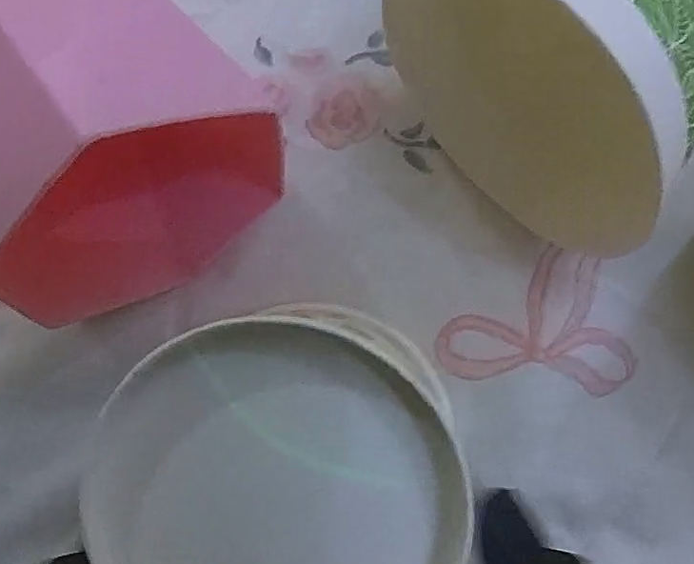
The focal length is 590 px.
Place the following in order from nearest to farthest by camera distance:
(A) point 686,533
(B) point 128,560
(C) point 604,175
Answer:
(B) point 128,560 → (C) point 604,175 → (A) point 686,533

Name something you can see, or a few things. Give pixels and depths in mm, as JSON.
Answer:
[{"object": "pink faceted cup", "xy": [108, 126], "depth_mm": 78}, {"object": "green-banded paper cup", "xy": [584, 59], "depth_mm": 80}]

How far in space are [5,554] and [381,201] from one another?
13.4cm

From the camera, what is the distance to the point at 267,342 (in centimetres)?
7.2

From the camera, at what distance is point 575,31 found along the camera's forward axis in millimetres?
78

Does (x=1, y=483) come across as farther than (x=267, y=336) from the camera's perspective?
Yes

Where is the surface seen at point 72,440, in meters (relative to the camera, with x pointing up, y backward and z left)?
(-0.038, -0.131, 0.068)

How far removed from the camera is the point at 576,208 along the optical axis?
10.9cm

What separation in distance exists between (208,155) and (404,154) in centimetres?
5.6

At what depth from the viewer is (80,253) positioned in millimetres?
101

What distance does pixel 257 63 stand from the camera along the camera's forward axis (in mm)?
145

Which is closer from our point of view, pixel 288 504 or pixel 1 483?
pixel 288 504

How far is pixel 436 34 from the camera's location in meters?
0.11

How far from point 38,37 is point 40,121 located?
0.02 meters

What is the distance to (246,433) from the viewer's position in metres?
0.07

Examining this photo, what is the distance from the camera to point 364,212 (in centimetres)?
13.9

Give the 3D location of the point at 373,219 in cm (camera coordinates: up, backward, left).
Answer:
(1.5, -13.8, -0.6)

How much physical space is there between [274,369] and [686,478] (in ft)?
0.38
